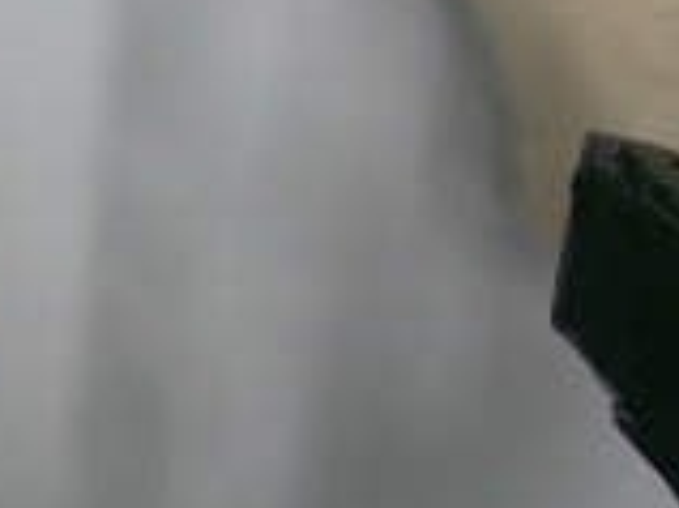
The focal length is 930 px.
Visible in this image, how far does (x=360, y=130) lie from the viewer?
16.6 centimetres

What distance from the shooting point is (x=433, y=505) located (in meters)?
0.202

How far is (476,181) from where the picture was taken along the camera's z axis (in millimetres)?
173

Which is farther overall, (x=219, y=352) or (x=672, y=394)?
(x=219, y=352)

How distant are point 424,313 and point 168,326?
48 millimetres

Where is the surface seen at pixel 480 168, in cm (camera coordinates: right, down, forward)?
(2.4, -1.6, 17.2)

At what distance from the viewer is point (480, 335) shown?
0.613 feet

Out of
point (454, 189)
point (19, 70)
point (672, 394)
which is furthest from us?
point (454, 189)

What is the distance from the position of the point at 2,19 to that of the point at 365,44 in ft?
0.203

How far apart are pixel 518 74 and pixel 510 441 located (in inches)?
3.30

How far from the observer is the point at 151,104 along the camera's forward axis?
0.516 feet

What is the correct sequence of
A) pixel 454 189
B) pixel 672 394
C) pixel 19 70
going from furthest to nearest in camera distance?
pixel 454 189 > pixel 19 70 > pixel 672 394

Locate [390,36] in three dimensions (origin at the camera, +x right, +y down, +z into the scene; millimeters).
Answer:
(8, -37, 159)

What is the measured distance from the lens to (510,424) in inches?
7.74

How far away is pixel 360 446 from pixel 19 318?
0.237 ft

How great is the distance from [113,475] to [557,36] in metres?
0.120

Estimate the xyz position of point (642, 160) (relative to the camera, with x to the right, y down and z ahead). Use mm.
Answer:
(29, -10, 98)

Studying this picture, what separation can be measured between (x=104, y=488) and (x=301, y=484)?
0.130 feet

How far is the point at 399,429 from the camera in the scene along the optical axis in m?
0.193

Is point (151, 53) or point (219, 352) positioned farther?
point (219, 352)

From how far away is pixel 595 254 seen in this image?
101mm

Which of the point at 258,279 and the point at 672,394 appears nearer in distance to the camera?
the point at 672,394

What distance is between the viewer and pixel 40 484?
18.7 centimetres
